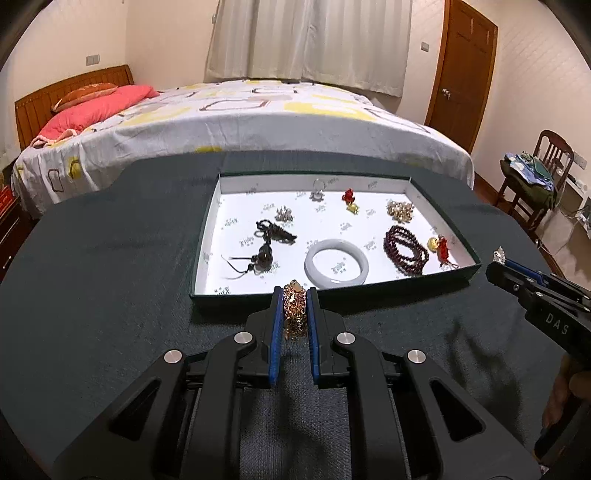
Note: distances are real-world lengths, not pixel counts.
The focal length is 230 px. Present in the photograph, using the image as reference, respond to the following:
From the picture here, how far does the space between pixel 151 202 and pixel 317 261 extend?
27.5 cm

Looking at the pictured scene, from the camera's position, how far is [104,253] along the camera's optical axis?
0.22 metres

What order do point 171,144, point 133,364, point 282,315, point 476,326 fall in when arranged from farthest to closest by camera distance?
point 171,144 → point 476,326 → point 133,364 → point 282,315

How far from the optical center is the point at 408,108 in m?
1.72

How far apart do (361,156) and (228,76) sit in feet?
5.22

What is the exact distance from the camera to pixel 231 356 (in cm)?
6.7

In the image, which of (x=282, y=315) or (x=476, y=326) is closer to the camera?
(x=282, y=315)

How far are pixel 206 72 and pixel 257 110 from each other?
1.52 meters

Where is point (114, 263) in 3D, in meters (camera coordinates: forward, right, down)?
(0.216, -0.225, 0.031)

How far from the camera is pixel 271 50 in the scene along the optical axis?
1.31 metres

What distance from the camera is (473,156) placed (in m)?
2.02

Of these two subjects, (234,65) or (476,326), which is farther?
(234,65)

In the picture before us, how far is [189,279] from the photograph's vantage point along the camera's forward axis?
217 mm

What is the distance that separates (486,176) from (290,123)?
2639mm

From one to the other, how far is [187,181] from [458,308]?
1.476ft

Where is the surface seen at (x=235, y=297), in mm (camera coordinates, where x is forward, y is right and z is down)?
(170, -47, 46)

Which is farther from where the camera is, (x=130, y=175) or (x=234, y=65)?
(x=234, y=65)

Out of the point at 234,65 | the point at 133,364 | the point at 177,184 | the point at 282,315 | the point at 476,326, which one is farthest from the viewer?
the point at 234,65

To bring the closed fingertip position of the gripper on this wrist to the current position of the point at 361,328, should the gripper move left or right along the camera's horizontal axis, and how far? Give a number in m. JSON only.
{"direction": "right", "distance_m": 0.060}

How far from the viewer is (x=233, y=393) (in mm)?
51

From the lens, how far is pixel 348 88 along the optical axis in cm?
157.5

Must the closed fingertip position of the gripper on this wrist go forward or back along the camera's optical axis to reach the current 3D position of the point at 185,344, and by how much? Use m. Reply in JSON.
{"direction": "forward", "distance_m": 0.035}

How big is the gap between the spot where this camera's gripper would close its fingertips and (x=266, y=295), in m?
0.05

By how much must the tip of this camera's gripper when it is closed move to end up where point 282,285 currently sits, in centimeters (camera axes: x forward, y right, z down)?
(9.2, -1.3, 1.2)

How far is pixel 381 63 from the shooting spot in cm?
138.1

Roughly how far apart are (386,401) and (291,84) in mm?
1938

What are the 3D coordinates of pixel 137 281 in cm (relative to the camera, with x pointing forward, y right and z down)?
(20.4, -17.5, 4.7)
